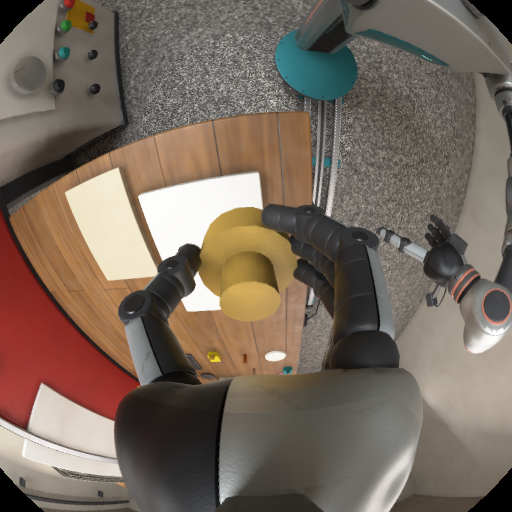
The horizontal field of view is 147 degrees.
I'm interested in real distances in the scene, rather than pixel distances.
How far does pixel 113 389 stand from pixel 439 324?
361.3 cm

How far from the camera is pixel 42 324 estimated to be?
1.909 ft

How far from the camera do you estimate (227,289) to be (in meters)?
0.106

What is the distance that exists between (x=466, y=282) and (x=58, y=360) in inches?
62.39

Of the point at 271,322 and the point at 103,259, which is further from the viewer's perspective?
the point at 271,322

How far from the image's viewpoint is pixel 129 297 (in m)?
0.088

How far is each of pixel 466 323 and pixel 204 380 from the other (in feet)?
4.283

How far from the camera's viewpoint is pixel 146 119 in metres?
0.921

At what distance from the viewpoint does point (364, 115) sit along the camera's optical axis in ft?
3.121

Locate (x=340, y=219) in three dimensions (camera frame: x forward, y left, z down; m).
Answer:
(1.408, -0.640, -0.277)

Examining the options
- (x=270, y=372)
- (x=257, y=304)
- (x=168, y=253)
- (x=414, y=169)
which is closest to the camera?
(x=257, y=304)

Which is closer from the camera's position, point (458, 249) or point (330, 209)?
point (458, 249)

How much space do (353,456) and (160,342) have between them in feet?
0.240

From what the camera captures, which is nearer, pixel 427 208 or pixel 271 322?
pixel 271 322

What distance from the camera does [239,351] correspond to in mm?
828

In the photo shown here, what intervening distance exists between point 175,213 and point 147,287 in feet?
1.210

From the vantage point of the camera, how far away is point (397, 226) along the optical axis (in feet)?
4.765

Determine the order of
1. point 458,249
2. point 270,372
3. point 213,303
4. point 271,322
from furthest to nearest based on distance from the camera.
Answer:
point 270,372
point 271,322
point 213,303
point 458,249

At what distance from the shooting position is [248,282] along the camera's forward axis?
0.104 metres

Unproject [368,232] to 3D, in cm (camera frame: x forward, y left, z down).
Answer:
(7.7, -4.9, -1.0)

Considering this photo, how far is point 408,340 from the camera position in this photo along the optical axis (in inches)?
96.10

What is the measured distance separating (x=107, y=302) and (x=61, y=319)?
1.949ft

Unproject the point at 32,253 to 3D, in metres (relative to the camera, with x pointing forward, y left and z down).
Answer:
(0.467, 0.957, -0.011)
